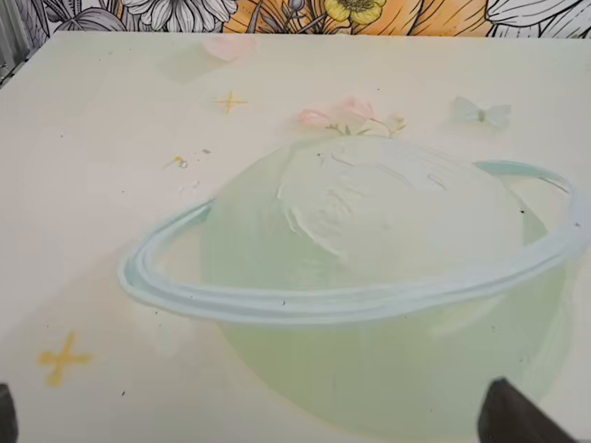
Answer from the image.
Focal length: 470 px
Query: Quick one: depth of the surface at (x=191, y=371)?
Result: The surface at (x=191, y=371) appears at a camera distance of 8.7 in.
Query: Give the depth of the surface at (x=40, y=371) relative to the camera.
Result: The surface at (x=40, y=371) sits 8.5 in from the camera.
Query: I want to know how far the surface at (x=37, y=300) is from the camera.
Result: From where the picture was taken, the surface at (x=37, y=300) is about 9.5 in away.
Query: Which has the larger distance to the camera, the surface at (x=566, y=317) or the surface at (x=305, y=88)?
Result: Of the two, the surface at (x=566, y=317) and the surface at (x=305, y=88), the farther is the surface at (x=305, y=88).
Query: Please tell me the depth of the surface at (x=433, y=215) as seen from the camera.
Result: Measured from the camera, the surface at (x=433, y=215) is 11.6 in away.
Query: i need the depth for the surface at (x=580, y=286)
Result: The surface at (x=580, y=286) has a depth from the camera of 10.4 in.
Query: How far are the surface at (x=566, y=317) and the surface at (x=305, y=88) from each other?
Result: The actual distance between the surface at (x=566, y=317) and the surface at (x=305, y=88) is close to 9.3 in.
